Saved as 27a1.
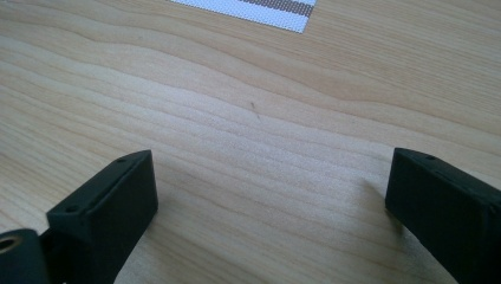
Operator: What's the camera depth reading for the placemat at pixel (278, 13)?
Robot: ~0.150 m
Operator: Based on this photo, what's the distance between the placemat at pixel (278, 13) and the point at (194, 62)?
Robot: ~0.059 m
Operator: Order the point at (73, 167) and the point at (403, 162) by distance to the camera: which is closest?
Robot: the point at (403, 162)
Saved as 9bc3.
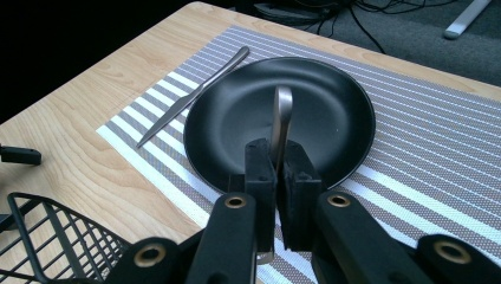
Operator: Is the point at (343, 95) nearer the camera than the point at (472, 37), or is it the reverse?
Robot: the point at (343, 95)
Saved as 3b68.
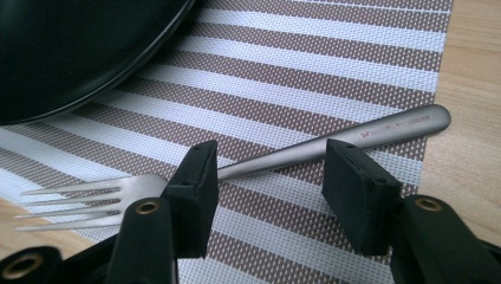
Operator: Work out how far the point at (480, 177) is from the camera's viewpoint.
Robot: ~0.104 m
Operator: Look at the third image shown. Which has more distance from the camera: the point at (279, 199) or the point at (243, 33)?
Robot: the point at (243, 33)
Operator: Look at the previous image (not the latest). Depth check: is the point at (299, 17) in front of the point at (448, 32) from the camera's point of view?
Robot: no
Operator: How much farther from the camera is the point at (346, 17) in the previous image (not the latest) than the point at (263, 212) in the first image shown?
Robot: 1.436 m
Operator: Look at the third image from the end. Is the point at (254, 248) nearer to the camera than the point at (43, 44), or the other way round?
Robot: the point at (254, 248)
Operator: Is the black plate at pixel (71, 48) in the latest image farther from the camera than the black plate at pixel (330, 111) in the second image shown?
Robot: no
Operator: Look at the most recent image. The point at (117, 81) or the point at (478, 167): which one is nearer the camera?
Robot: the point at (478, 167)
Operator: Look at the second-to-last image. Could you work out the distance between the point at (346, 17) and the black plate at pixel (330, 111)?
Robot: ~1.503 m
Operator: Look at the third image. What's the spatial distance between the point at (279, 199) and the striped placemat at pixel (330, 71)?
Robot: ~0.070 m
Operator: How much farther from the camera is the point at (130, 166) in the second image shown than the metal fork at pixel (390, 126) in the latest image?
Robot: 0.207 m
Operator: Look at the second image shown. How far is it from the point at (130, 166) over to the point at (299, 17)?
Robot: ~1.582 m
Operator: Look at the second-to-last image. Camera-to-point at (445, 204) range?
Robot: ~0.229 m
